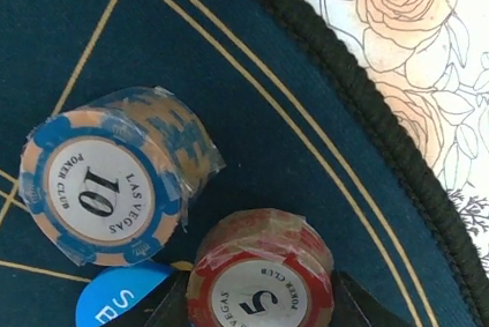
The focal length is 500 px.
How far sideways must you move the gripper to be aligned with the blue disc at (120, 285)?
4.7 centimeters to the left
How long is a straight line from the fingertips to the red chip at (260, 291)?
1.6 centimeters
